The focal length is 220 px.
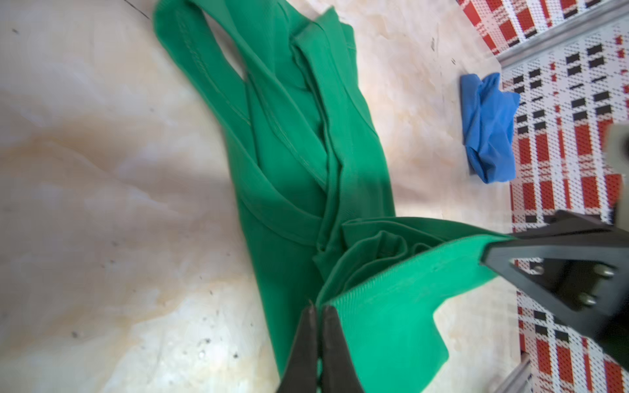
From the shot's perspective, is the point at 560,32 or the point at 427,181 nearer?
the point at 427,181

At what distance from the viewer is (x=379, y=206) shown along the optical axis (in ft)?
0.696

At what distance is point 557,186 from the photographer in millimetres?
542

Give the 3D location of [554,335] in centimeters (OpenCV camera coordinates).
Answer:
(56.2, 31.3, 52.1)

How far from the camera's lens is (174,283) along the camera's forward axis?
0.434 ft

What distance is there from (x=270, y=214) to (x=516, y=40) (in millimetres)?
813

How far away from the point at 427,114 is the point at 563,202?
490 millimetres

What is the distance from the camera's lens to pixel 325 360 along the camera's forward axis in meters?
0.065

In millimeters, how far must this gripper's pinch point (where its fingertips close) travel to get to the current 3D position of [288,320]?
81

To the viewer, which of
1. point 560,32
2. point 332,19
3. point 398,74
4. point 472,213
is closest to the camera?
point 332,19

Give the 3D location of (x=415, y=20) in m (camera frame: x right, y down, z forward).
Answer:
(0.149, -0.249, 0.337)

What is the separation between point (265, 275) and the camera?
159mm

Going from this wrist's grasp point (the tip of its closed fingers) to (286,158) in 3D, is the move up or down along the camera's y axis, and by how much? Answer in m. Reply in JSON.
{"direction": "up", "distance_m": 0.077}

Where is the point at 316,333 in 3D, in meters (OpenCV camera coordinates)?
(0.000, 0.045, 0.077)

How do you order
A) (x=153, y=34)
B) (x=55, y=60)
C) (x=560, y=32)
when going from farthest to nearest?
(x=560, y=32) → (x=153, y=34) → (x=55, y=60)

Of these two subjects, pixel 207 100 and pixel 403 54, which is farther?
pixel 403 54

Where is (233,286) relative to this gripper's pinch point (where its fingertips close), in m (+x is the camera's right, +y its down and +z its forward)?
(-0.057, 0.008, 0.058)

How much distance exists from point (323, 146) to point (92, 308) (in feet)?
0.553

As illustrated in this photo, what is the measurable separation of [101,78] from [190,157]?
56mm

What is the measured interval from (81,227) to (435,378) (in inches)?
15.46

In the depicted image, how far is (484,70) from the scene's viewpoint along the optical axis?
1.695 ft

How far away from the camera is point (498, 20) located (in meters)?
0.546

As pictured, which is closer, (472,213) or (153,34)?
(153,34)

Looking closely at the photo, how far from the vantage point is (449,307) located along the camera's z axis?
33.0 centimetres

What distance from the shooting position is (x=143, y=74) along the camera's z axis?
13.1cm

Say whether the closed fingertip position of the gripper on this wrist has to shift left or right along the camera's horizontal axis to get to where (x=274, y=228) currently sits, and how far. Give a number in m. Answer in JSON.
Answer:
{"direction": "left", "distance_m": 0.031}

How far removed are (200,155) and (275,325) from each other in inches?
4.89
